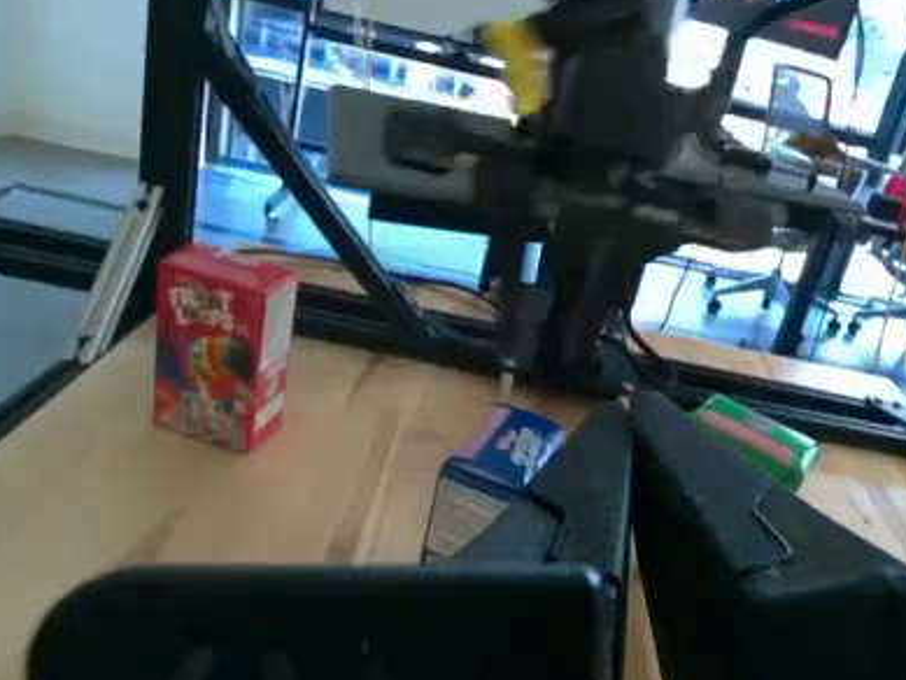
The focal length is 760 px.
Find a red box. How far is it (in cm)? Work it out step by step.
Position in the image: (224, 310)
Opposite edges: (211, 441), (230, 253)
Apparent size = √((230 - 211)² + (441 - 253)²) = 189 px
True size ≈ 12.7 cm
Depth = focal length × true size / apparent size = 760 × 12.7 / 189 = 51.1 cm
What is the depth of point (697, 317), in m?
3.327
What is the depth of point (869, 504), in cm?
63.1
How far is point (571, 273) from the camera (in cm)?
64.8
